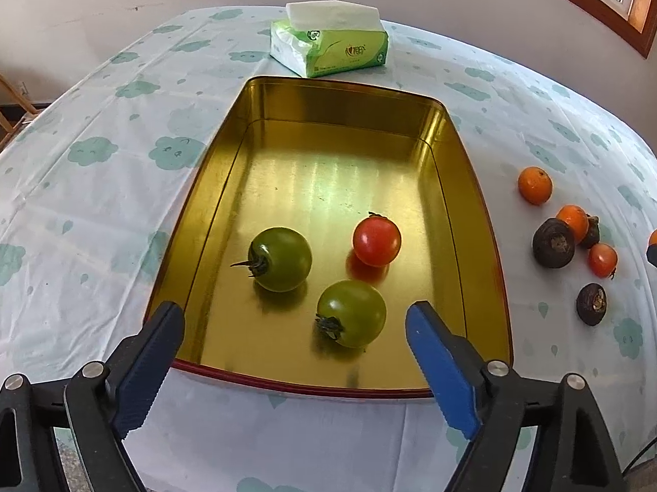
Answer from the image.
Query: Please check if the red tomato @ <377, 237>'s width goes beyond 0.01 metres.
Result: yes
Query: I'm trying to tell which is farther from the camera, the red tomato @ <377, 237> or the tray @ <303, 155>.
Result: the tray
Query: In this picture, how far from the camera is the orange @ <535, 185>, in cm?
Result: 22.7 centimetres
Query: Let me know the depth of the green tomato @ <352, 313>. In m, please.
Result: 0.147 metres
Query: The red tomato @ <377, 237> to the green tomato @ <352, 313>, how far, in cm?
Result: 5.4 centimetres
